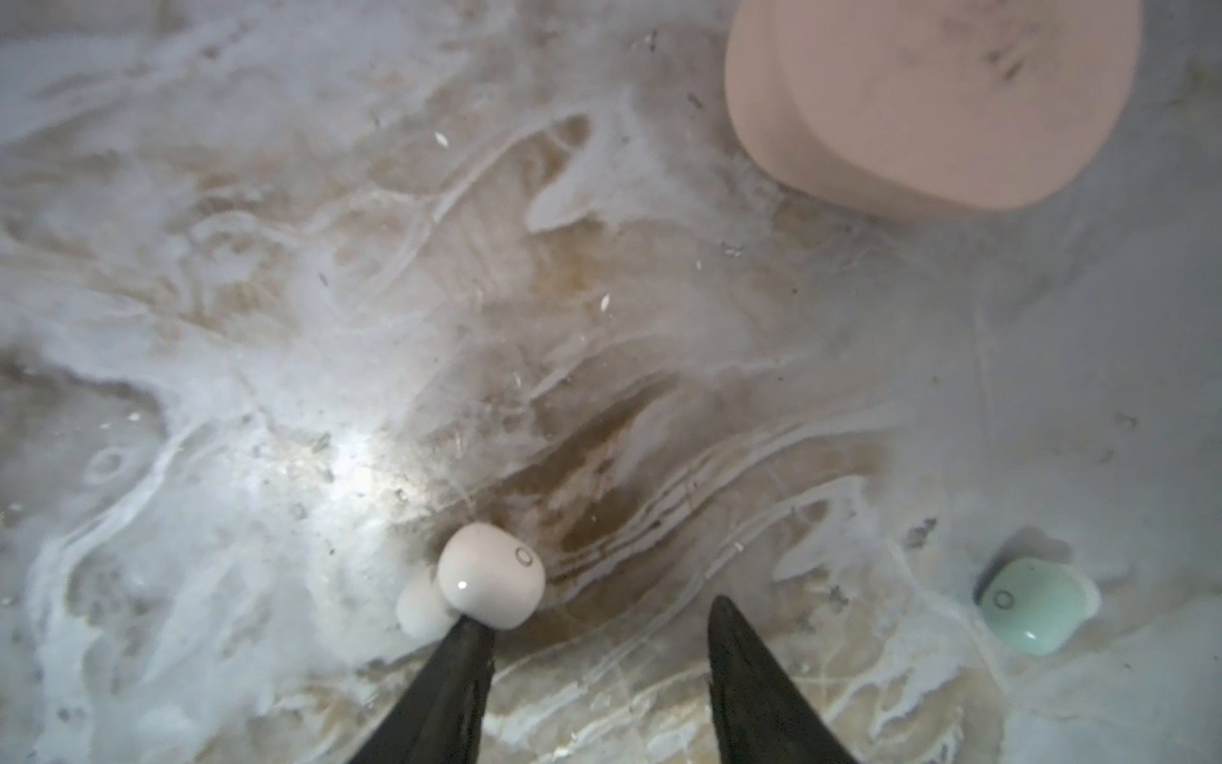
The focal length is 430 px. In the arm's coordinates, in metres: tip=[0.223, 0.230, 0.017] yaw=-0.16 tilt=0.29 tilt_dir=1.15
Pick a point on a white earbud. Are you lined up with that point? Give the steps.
White earbud: pixel (490, 583)
Spot straight below the gripper: (595, 605)
Error right in the image: about -0.022 m
Error up in the image: about 0.014 m
Image right, in the arm's axes = (cos(yaw), sin(yaw)) = (cos(-0.16), sin(-0.16)) = (0.987, -0.159)
Image up, in the arm's axes = (-sin(yaw), cos(yaw)) = (0.159, 0.987)
Move = error right * image right + error up * image up = -0.022 * (0.987, -0.159) + 0.014 * (0.159, 0.987) = (-0.019, 0.017) m
New position = tip + move = (0.223, 0.230) + (-0.019, 0.017) = (0.204, 0.247) m
Distance to move = sqrt((-0.019)^2 + 0.017^2) = 0.025 m
Lined up (within 0.02 m)? 0.025 >= 0.02, so no
